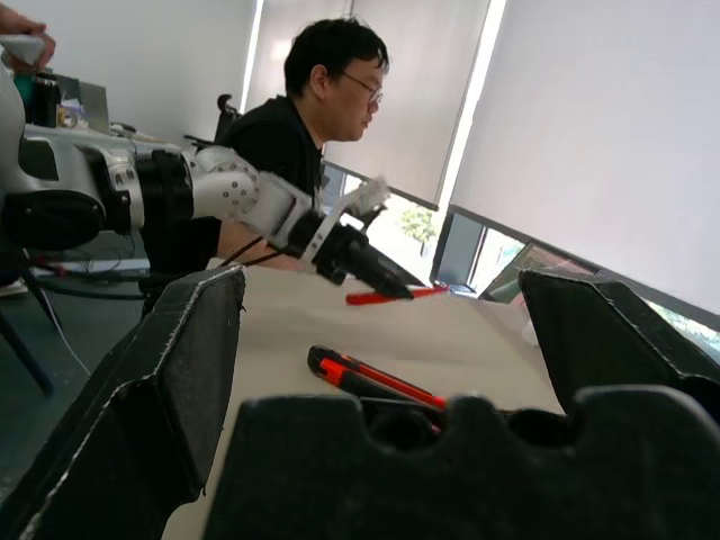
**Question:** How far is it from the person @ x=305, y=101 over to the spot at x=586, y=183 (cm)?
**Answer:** 65.7 centimetres

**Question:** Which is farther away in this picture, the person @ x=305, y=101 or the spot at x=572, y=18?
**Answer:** the spot at x=572, y=18

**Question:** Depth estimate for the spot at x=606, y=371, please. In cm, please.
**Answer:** 7.0 centimetres

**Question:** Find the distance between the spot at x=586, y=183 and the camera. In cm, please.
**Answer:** 100.9 centimetres

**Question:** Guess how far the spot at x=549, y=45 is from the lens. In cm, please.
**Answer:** 112.5 centimetres

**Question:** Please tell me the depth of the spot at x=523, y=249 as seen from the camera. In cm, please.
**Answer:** 108.5 centimetres

